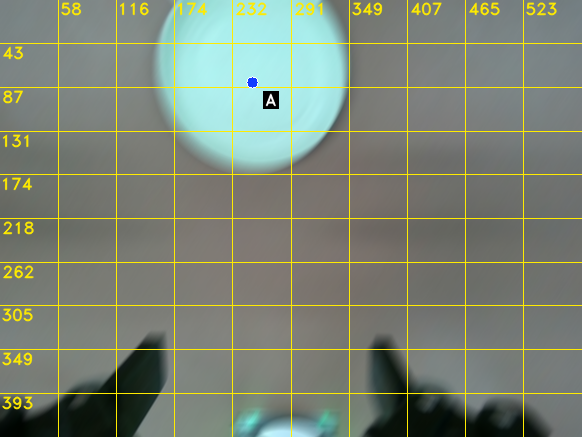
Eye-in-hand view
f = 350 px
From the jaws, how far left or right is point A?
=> 1.5 inches left.
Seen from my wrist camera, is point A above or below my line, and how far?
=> 7.9 inches up.
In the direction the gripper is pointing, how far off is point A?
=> 12.1 inches.
